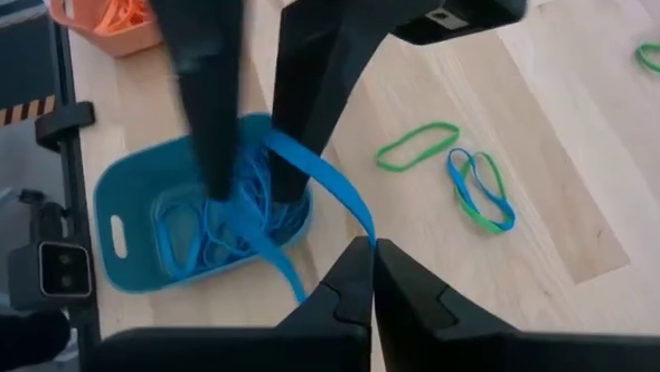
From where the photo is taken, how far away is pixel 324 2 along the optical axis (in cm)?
11.2

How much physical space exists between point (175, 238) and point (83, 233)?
0.296 feet

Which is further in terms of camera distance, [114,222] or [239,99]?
[114,222]

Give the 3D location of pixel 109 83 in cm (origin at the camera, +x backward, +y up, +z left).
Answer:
(-37.5, 10.5, 22.6)

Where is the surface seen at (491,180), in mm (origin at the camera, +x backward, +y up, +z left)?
(-303, 4, -137)

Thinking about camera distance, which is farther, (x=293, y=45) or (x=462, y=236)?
(x=462, y=236)

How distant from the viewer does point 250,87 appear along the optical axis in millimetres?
356

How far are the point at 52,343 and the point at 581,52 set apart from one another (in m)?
1.354

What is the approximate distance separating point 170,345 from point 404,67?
1.138 feet

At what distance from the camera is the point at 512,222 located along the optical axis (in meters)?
0.287

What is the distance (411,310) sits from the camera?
0.067 meters

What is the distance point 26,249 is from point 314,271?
215 millimetres

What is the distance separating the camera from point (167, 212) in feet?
1.050

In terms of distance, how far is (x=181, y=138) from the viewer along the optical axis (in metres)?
0.274

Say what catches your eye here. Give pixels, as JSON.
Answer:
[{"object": "wide blue rubber band", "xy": [323, 182]}]

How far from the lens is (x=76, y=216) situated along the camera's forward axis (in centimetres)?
33.4

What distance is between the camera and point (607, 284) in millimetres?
269

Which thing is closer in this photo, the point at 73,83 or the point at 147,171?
the point at 147,171
